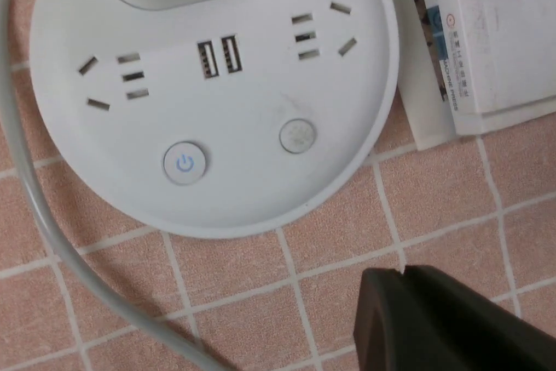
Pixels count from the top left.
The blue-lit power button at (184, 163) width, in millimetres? 15 millimetres.
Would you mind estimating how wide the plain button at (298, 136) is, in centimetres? 1.4 centimetres.
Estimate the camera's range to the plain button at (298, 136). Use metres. 0.181 metres.
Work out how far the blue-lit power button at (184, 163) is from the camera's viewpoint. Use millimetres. 178 millimetres.
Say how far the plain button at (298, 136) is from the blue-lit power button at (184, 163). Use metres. 0.043 metres.
